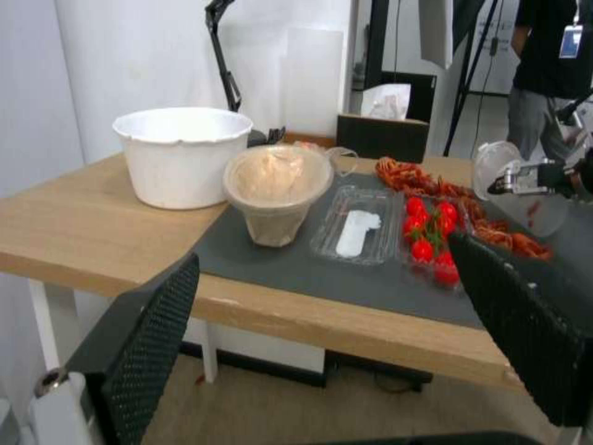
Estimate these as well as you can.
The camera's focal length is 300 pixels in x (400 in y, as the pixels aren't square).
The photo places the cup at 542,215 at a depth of 46.2 cm.
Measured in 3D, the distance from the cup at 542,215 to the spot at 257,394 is 103.7 cm.
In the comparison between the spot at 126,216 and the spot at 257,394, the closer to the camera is the spot at 126,216.
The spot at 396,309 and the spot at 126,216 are 41.2 cm apart.
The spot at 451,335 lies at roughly 30.1 cm from the camera.
